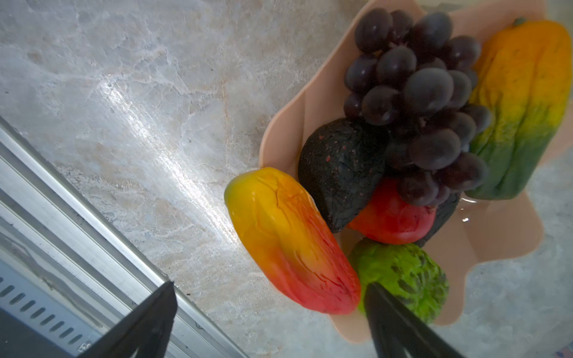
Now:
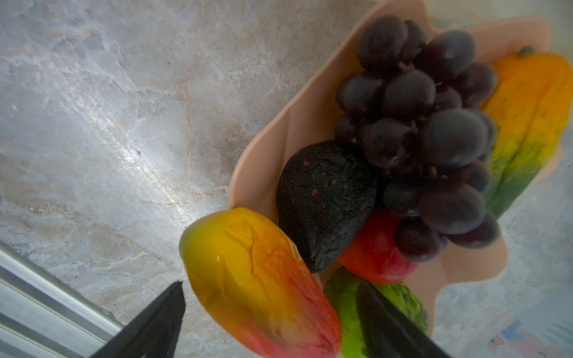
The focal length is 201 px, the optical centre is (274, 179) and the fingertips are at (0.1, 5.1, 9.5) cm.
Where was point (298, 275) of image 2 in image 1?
[315, 219]
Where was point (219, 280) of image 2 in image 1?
[254, 214]
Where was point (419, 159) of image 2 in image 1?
[412, 118]
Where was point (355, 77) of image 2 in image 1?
[355, 60]
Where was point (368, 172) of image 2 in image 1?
[374, 139]
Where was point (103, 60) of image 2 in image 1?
[167, 72]
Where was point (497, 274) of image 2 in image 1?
[533, 249]
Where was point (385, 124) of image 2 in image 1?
[376, 90]
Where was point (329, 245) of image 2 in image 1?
[344, 204]
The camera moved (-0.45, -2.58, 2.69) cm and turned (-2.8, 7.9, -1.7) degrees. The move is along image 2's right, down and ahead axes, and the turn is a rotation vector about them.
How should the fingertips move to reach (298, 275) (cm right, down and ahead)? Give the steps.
Match in image 1: (315, 219)
Lens distortion: small
With the camera's turn undone = (315, 219) rotated by (2.8, -7.9, 1.7) degrees = (286, 209)
Parallax in y = 209 − 275 = -66 px
Pixels from centre = 209 − 179 = 30 px
Depth = (focal length × move down − pixels from centre × move ahead) ÷ parallax = (201 × (-2.58) − 30 × 2.69) ÷ (-66) = (-518.58 − 80.7) ÷ (-66) = -599.28 ÷ (-66) = 9.1 cm
Right of the camera ≈ 1.1 cm
Down from the camera ≈ 4.1 cm
Offset = (right, down, depth) − fingertips = (1.1, 4.1, 9.1) − (0.1, 5.1, 9.5) = (1.0, -1.0, -0.4) cm
Between the fingers? maybe
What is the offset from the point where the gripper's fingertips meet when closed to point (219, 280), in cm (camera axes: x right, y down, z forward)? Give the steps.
Match in image 1: (254, 214)
Lens distortion: small
With the camera's turn undone = (254, 214) rotated by (2.8, -7.9, 1.7) degrees = (225, 204)
Parallax in y = 204 − 280 = -76 px
Pixels from centre = 204 − 179 = 25 px
Depth = (focal length × move down − pixels from centre × move ahead) ÷ parallax = (201 × (-2.58) − 25 × 2.69) ÷ (-76) = (-518.58 − 67.25) ÷ (-76) = -585.83 ÷ (-76) = 7.7 cm
Right of the camera ≈ -2.1 cm
Down from the camera ≈ 3.6 cm
Offset = (right, down, depth) − fingertips = (-2.1, 3.6, 7.7) − (0.1, 5.1, 9.5) = (-2.2, -1.5, -1.8) cm
Between the fingers? no
